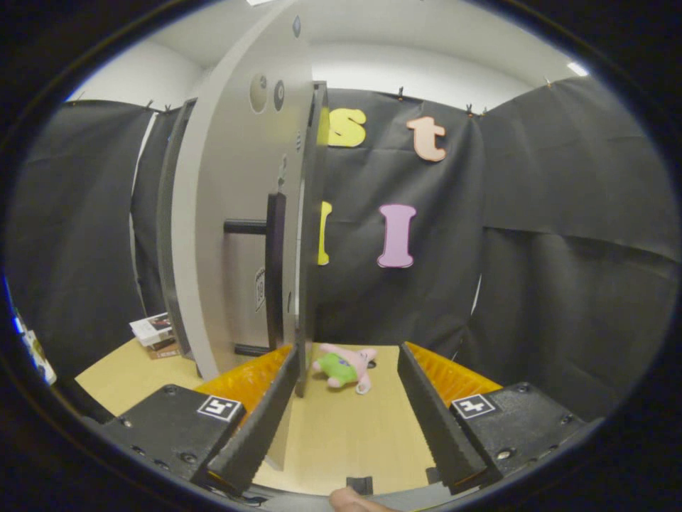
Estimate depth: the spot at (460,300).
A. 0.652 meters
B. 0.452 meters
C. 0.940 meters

C.

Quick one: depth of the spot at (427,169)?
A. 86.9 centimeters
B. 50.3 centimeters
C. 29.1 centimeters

A.

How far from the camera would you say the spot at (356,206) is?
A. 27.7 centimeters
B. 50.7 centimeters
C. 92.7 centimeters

C.

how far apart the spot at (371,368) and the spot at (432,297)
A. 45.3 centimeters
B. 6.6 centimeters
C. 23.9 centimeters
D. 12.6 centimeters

A.

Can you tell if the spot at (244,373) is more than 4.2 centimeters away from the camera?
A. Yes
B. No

A.

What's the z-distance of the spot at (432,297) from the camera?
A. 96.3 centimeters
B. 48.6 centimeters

A.

